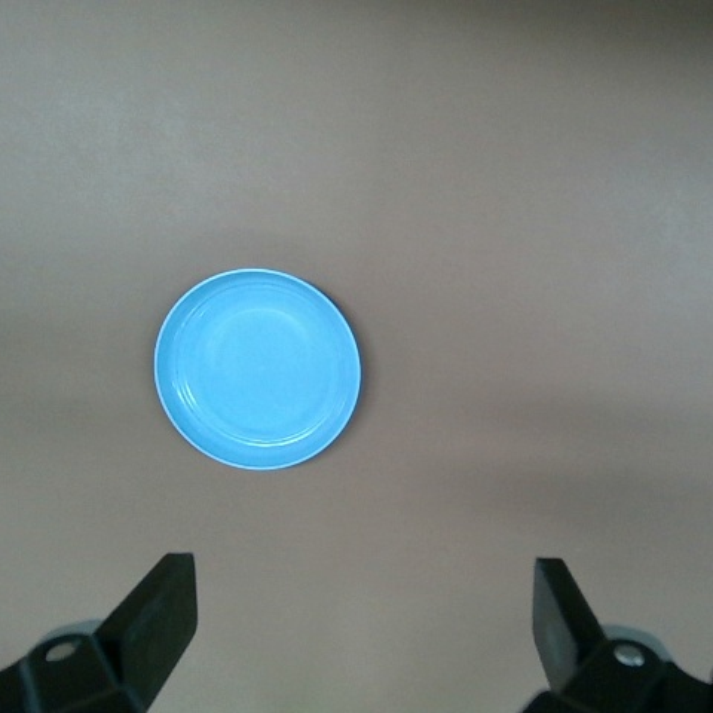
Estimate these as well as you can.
the blue plate located at (257, 363) breadth (cm): 19.9
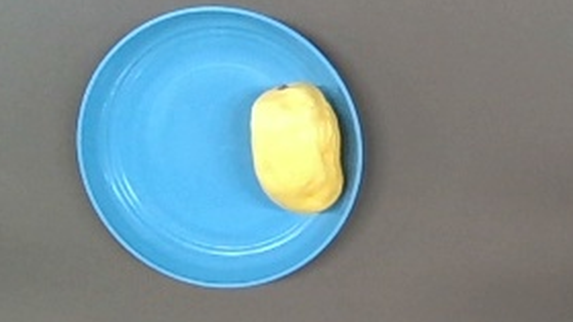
the yellow potato located at (295, 124) breadth (cm): 5.8
